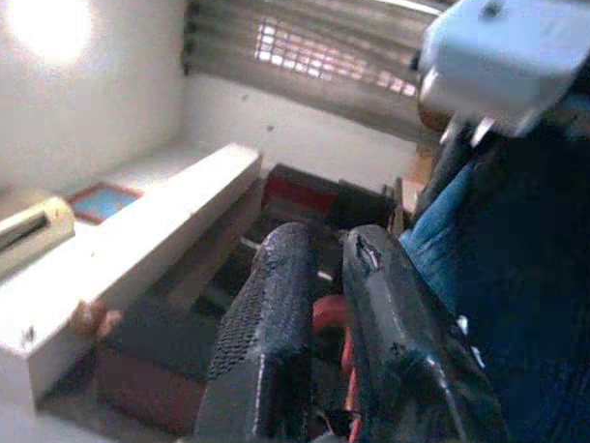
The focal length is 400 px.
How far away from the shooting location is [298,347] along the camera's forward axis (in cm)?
6.0

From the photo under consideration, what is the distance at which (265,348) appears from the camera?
0.058m

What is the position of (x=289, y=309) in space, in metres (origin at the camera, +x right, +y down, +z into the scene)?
(-0.001, 0.014, 0.064)

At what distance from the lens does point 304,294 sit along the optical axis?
2.68 inches

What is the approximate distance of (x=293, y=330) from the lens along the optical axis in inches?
2.43

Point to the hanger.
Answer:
[330, 313]

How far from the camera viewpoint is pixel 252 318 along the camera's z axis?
63mm

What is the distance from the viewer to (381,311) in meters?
0.069

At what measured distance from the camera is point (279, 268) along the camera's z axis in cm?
7.1

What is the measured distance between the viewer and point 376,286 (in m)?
0.073
